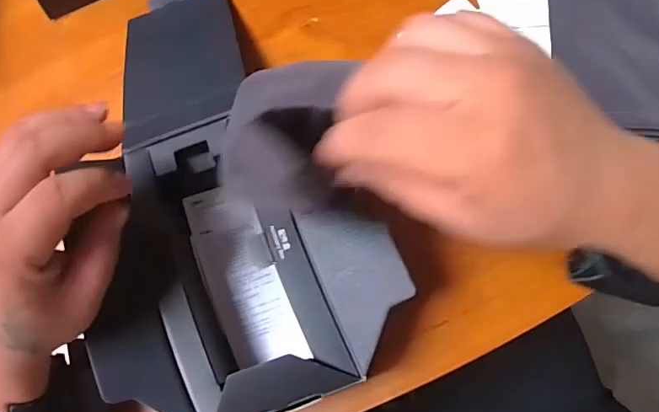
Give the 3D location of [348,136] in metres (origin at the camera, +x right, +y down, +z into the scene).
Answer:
(0.007, -0.026, 0.197)

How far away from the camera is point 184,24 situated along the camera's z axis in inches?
16.41

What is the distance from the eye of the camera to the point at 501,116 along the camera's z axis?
165 mm

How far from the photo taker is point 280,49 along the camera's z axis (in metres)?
0.414

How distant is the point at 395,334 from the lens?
339 millimetres

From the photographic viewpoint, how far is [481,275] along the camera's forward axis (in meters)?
0.352

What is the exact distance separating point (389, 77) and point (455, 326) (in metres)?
0.202

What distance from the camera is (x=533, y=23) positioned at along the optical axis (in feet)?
1.274

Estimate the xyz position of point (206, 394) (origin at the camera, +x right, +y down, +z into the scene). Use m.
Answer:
(-0.075, 0.108, 0.279)

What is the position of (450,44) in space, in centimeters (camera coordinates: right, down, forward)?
(4.5, -6.1, 18.5)

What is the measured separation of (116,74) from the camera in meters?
0.387

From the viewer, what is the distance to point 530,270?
348 mm

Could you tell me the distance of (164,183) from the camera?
0.330 metres
